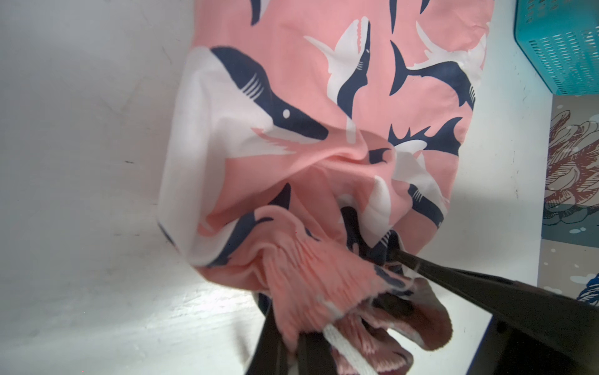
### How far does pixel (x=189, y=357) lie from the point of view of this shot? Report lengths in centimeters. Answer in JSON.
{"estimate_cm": 12.1}

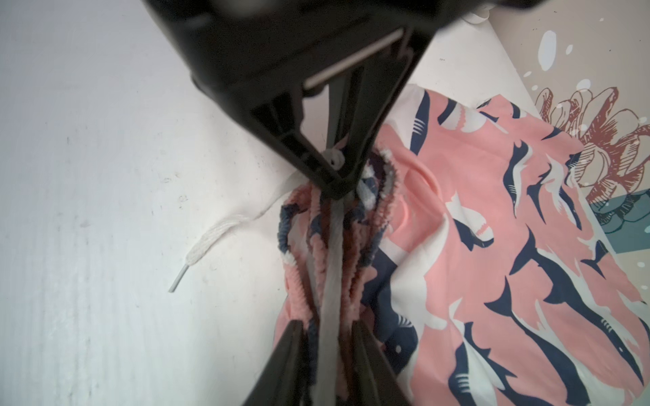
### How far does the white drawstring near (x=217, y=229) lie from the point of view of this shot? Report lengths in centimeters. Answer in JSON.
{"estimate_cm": 13.3}

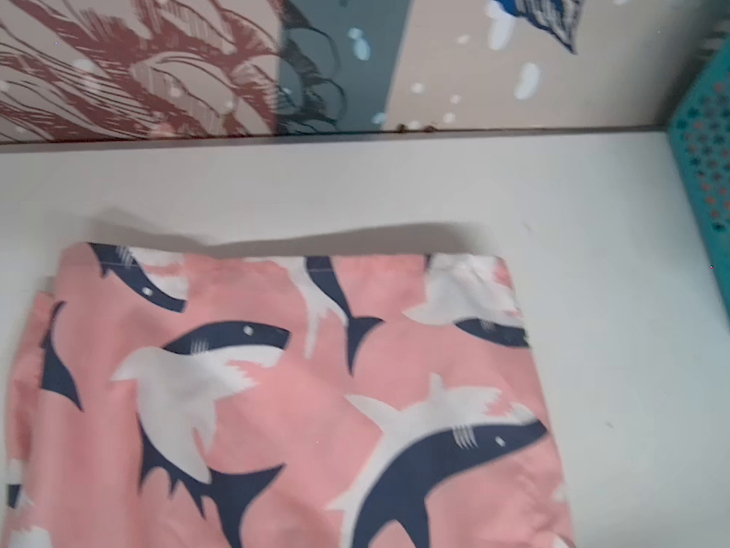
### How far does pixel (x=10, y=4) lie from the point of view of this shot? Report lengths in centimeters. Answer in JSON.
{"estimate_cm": 27.2}

